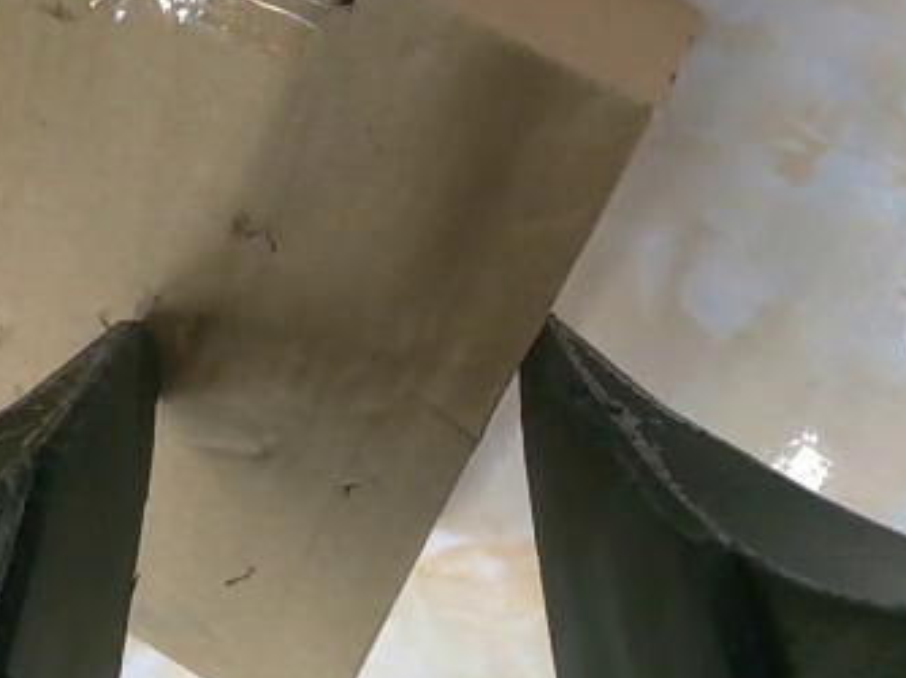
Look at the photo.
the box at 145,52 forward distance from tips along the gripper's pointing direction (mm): 18
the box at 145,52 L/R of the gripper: left
